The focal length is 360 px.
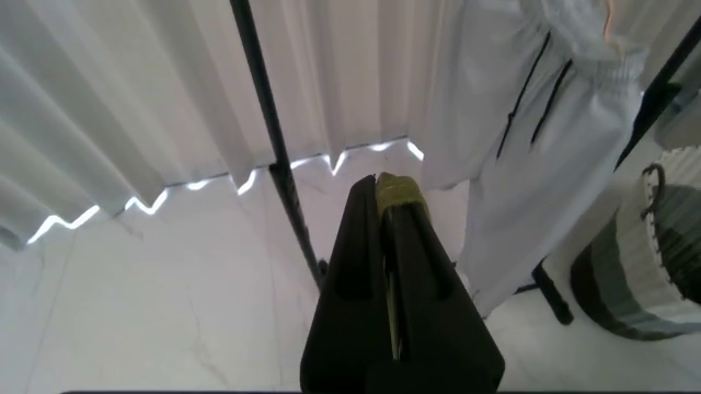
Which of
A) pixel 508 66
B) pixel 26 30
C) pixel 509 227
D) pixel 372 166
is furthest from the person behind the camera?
pixel 372 166

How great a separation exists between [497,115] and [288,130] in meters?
1.009

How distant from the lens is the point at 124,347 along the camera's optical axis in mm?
1190

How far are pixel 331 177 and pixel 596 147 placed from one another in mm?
1183

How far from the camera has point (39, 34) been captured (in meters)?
0.991

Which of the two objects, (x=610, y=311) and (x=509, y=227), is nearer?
(x=509, y=227)

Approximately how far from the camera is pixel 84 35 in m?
1.021

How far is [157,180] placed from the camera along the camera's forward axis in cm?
153.2

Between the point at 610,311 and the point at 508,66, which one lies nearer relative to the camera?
the point at 508,66

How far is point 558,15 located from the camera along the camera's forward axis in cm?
47.0

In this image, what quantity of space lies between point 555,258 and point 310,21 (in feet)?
3.789

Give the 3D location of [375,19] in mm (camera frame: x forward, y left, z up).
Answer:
(1161, -87, 583)

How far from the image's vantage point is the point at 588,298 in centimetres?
108.5

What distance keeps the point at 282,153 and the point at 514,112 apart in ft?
1.295

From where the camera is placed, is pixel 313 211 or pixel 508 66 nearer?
pixel 508 66

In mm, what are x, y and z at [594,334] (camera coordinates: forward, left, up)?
(1104, -766, -427)

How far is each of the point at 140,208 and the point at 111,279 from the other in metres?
0.326

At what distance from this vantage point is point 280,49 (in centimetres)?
118.7

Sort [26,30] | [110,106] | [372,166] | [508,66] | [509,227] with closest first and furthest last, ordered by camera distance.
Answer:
[508,66]
[509,227]
[26,30]
[110,106]
[372,166]

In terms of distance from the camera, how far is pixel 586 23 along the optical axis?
453 millimetres

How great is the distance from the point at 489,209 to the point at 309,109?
2.845 ft

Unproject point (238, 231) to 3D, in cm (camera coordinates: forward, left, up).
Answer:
(143.8, 44.4, -13.6)

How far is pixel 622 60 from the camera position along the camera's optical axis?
422 millimetres
